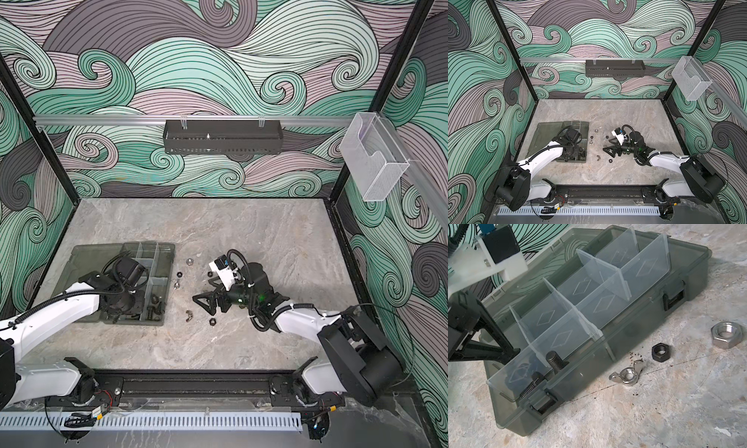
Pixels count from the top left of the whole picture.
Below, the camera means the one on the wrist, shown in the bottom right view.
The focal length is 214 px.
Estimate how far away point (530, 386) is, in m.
0.287
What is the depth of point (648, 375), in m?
0.237
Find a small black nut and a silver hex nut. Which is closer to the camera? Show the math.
Small black nut: pixel (661, 352), depth ≈ 24.5 cm
Silver hex nut: pixel (727, 334), depth ≈ 22.0 cm
Comparison: 22.0 < 24.5
Answer: silver hex nut
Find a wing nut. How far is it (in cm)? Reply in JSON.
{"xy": [627, 376], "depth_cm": 24.9}
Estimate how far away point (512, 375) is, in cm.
28.4
